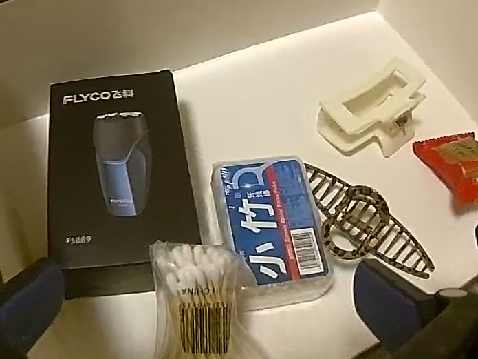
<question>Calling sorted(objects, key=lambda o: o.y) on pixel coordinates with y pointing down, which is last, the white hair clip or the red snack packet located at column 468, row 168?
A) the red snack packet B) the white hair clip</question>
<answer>A</answer>
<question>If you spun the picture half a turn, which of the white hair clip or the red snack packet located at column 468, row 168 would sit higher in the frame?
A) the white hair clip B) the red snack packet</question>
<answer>B</answer>
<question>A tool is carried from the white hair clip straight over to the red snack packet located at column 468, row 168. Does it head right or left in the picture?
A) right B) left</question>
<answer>A</answer>
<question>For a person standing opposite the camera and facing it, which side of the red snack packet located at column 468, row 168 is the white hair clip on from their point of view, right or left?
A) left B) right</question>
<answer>B</answer>
